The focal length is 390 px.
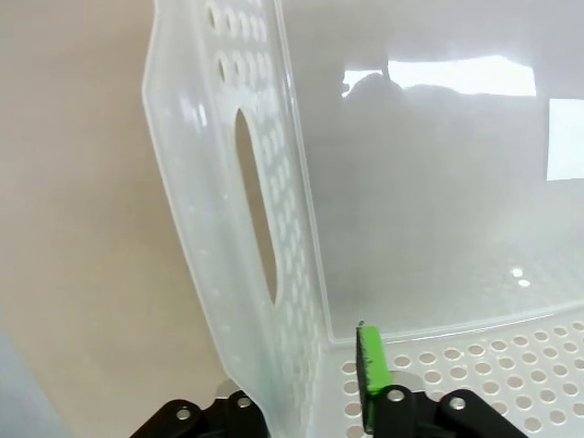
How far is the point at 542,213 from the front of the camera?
0.491 ft

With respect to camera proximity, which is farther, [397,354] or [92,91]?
[397,354]

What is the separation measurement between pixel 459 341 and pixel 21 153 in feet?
0.768

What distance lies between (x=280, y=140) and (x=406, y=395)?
0.094m

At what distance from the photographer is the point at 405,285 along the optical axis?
0.171 m

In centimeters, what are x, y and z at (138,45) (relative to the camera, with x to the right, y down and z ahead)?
(-6.0, -6.8, 13.6)

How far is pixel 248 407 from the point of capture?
9.9 cm

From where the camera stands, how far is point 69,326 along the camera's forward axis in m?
0.195

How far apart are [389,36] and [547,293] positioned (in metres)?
0.145

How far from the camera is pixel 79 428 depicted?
23.7 centimetres

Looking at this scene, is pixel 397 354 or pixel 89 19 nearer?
pixel 89 19

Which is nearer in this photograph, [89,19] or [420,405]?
[420,405]

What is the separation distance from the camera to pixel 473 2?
12.0 cm

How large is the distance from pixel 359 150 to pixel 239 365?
0.295 feet

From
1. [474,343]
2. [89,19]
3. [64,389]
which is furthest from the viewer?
[64,389]

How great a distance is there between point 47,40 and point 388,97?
0.478 feet

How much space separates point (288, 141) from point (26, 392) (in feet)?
0.883

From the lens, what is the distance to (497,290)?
168mm

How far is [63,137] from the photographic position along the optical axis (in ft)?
0.499

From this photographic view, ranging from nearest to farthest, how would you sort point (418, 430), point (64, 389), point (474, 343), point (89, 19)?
point (418, 430) → point (89, 19) → point (474, 343) → point (64, 389)

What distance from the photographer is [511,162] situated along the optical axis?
14.3 cm

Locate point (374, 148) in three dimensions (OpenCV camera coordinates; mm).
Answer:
(31, -27, 147)

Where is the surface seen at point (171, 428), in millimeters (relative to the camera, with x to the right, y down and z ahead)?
(-32, 54, 88)
